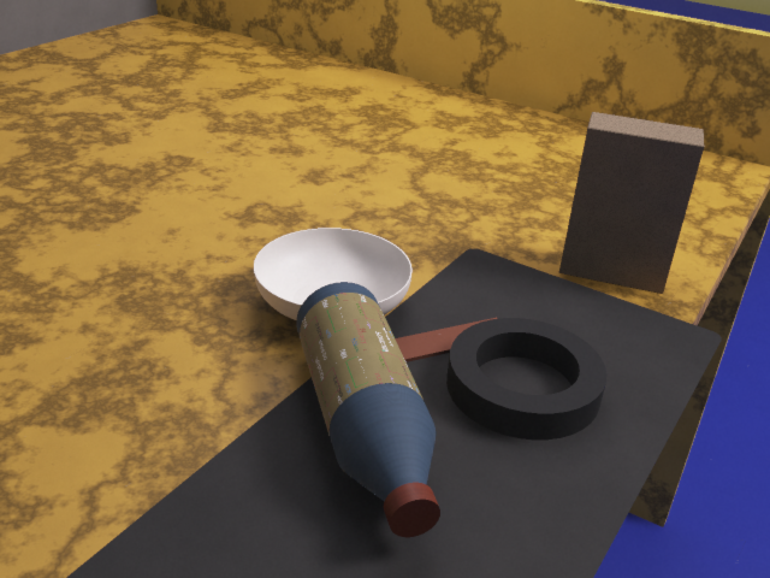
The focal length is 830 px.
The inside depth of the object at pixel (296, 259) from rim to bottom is 3.5 centimeters.
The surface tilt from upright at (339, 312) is 76°.
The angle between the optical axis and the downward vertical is 58°.
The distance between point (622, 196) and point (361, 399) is 33.6 centimeters.
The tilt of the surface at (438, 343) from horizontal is 0°.
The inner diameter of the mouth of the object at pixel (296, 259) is 12.8 centimeters.
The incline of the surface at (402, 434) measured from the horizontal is 27°.
